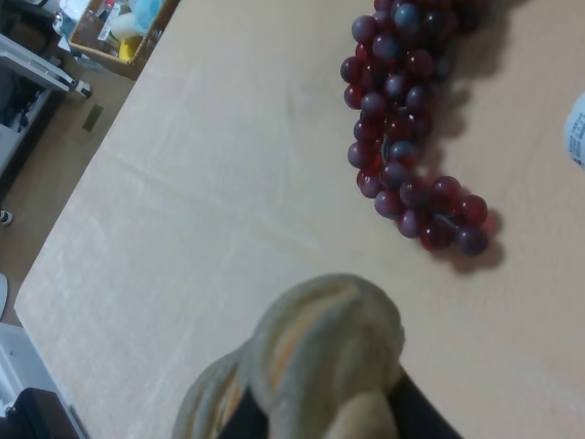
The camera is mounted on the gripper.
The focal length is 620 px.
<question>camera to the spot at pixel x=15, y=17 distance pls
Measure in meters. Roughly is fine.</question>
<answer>about 2.99 meters</answer>
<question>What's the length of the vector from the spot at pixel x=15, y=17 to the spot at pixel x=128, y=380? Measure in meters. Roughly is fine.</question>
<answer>about 2.94 meters</answer>
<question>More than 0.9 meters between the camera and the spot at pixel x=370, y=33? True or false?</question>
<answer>false</answer>
